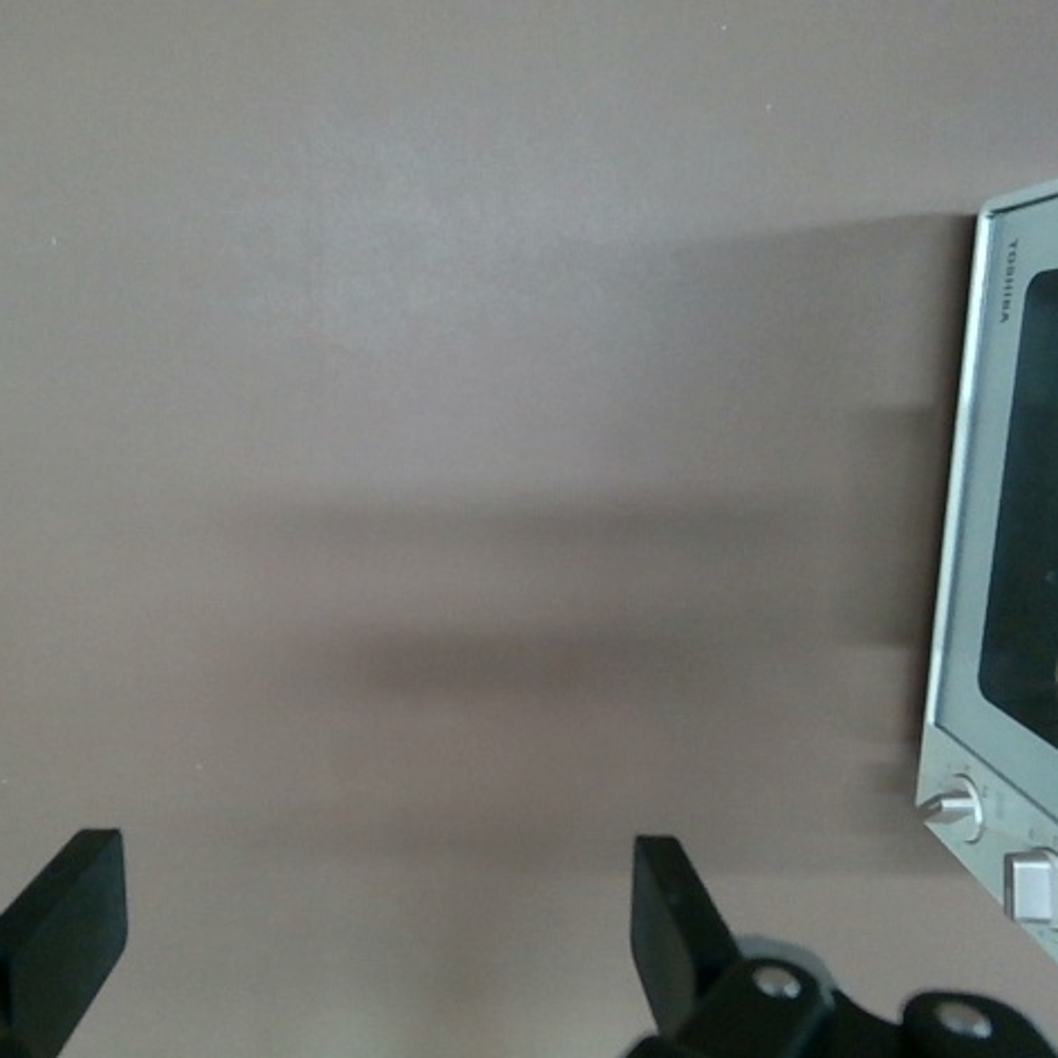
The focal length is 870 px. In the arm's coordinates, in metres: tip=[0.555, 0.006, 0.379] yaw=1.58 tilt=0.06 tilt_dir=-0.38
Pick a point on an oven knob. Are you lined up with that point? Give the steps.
Oven knob: at (1038, 895)
Going straight down, the gripper lands at: (450, 510)
Error right in the image ≈ 0.274 m
Error up in the image ≈ -0.163 m
Image right, in the arm's axes = (cos(yaw), sin(yaw)) = (cos(1.58), sin(1.58)) = (-0.009, 1.000)
Image up, in the arm's axes = (-sin(yaw), cos(yaw)) = (-1.000, -0.009)
Move = error right × image right + error up × image up = 0.274 × (-0.009, 1.000) + (-0.163) × (-1.000, -0.009) = (0.161, 0.275) m
New position = tip + move = (0.555, 0.006) + (0.161, 0.275) = (0.716, 0.281) m
Length of the move = √(0.161² + 0.275²) = 0.319 m
Lined up (within 0.02 m)? 0.319 ≥ 0.02, so no
